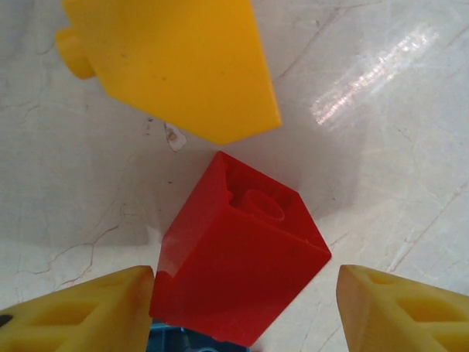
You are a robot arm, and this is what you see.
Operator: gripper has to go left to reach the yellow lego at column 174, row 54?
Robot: Yes
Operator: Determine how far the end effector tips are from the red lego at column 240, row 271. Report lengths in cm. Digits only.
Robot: 2.3
